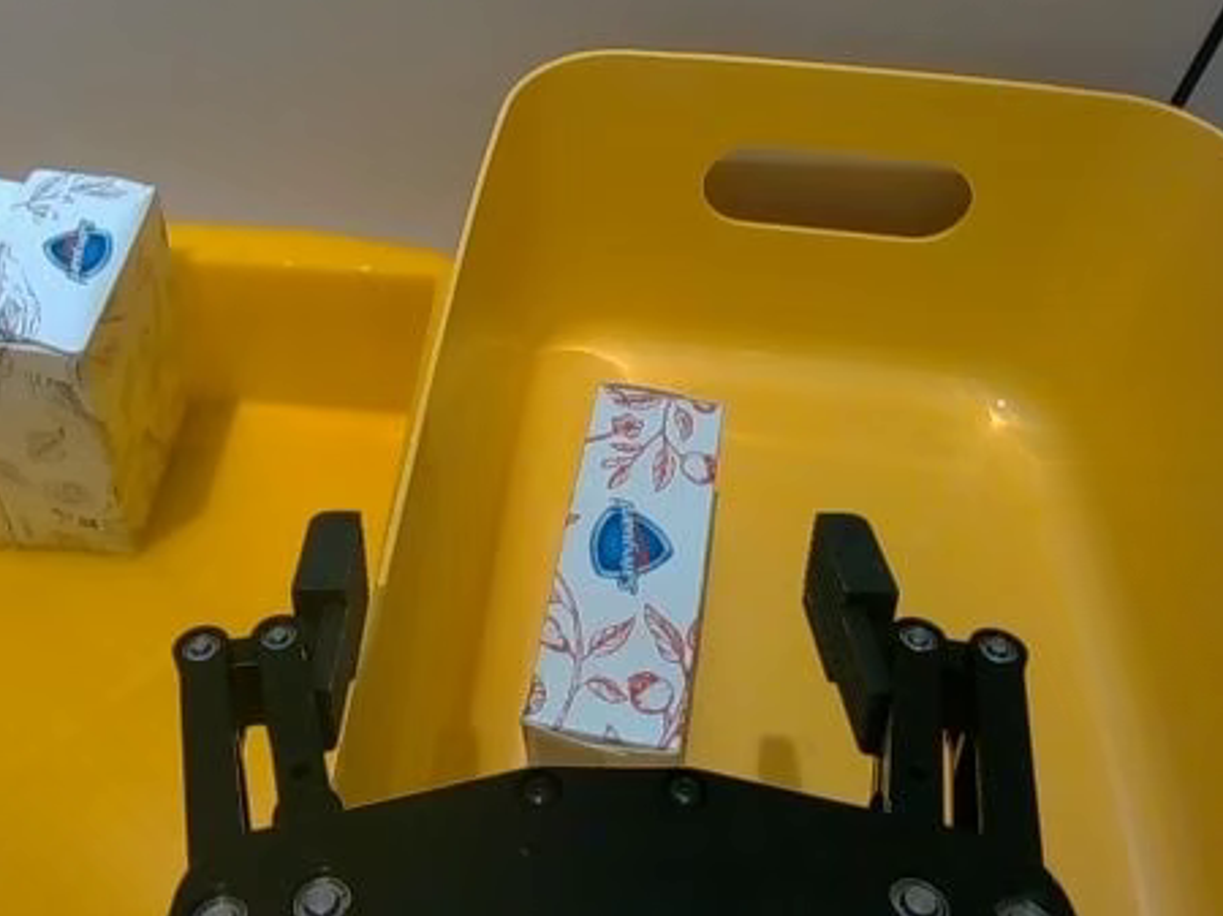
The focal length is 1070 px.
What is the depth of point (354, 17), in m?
0.321
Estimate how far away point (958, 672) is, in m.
0.145
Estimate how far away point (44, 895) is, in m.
0.265
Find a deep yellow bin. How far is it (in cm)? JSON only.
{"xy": [1172, 498], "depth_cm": 29.3}
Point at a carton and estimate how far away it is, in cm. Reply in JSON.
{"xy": [634, 498], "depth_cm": 26.9}
